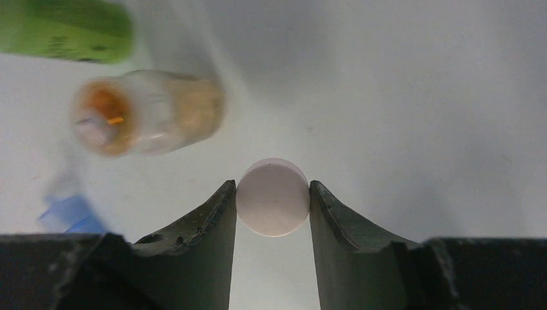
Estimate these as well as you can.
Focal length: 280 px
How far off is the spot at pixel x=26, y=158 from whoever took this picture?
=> roughly 27.6 cm
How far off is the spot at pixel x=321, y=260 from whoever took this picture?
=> roughly 12.1 cm
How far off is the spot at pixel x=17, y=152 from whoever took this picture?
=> roughly 27.8 cm
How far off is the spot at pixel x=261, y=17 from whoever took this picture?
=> roughly 19.7 cm
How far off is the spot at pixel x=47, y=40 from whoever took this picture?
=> roughly 16.2 cm
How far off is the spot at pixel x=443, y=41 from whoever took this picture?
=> roughly 17.4 cm
